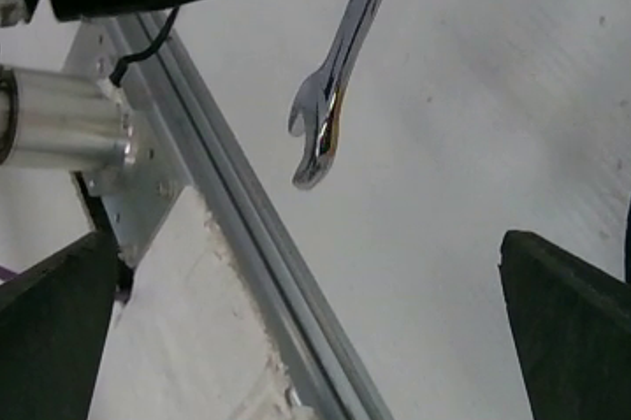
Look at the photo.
end effector tip to the small silver wrench distance:
7.2cm.
